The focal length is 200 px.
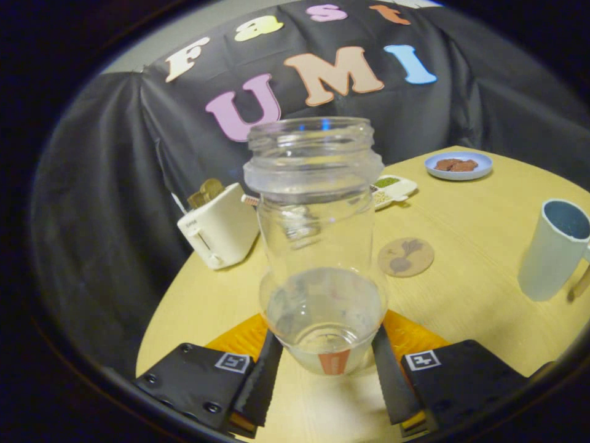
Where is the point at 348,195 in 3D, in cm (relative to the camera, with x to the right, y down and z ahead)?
(1.7, -1.0, 6.3)

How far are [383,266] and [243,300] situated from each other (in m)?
0.237

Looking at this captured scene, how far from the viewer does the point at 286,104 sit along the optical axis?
0.620 meters

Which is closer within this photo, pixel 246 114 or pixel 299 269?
pixel 299 269

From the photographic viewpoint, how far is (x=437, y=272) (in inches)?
7.97

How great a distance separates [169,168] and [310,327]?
35.65 inches

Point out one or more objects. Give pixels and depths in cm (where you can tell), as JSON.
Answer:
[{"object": "blue plate", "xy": [458, 165], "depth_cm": 40.0}, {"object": "pale mug", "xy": [554, 249]}, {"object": "small white dish", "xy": [392, 187], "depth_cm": 43.0}, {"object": "light wooden table", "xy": [473, 307], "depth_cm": 13.4}, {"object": "round cork coaster", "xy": [405, 256], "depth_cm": 24.9}, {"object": "white toaster", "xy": [220, 226], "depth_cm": 38.4}]

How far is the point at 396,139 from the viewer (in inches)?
25.69

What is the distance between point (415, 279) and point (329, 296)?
196 mm

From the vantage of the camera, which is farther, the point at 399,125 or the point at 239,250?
the point at 399,125

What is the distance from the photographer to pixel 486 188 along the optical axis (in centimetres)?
29.6

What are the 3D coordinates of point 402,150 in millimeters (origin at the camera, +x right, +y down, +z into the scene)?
(409, -332, 669)

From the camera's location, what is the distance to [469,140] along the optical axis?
612 millimetres

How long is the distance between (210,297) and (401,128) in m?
0.870

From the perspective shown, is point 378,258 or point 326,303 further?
point 378,258

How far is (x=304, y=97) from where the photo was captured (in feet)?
1.981

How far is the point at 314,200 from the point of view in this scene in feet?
0.202

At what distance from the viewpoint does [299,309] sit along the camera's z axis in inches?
3.20
